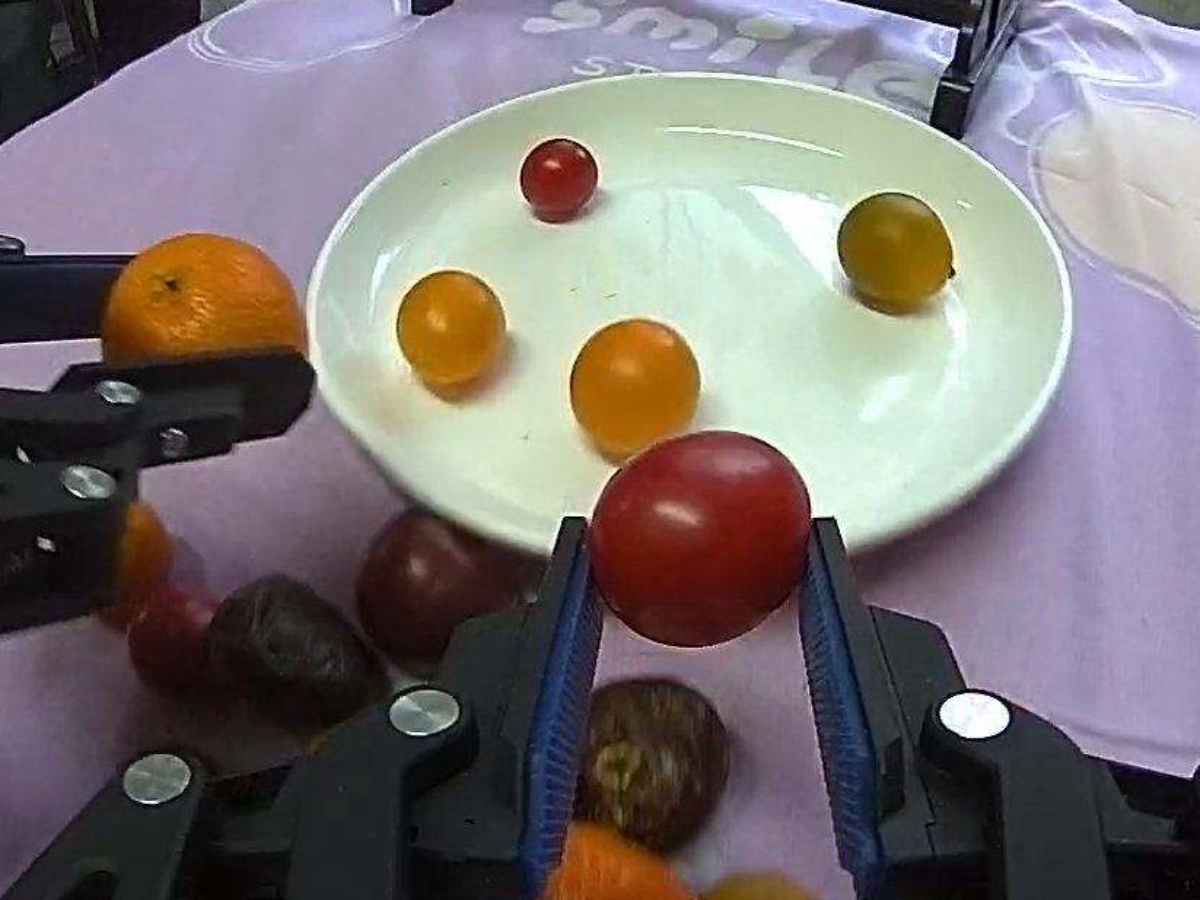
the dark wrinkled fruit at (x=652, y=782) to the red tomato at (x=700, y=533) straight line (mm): 105
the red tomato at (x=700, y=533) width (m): 0.028
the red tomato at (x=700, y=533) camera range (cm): 10.6
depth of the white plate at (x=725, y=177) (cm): 37.6
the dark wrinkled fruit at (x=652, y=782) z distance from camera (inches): 7.0
